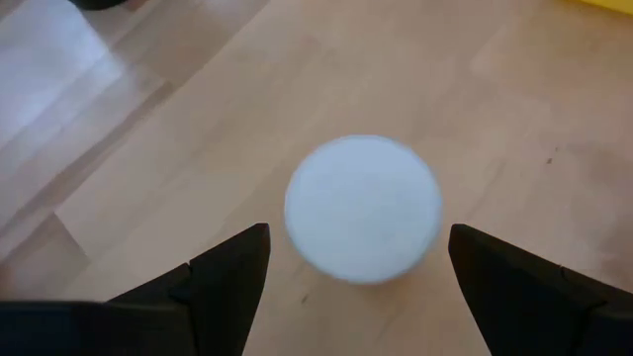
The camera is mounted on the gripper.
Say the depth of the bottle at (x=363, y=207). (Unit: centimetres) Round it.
about 9 centimetres

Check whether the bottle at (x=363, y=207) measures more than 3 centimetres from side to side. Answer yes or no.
yes

